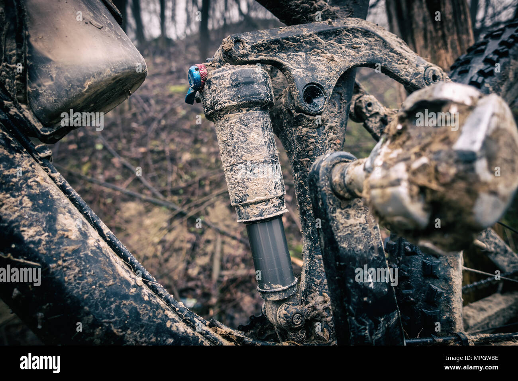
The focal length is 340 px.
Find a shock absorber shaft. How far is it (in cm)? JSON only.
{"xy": [252, 168], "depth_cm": 23.4}
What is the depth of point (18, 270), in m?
0.200
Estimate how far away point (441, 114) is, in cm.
13.9
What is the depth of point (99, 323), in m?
0.210
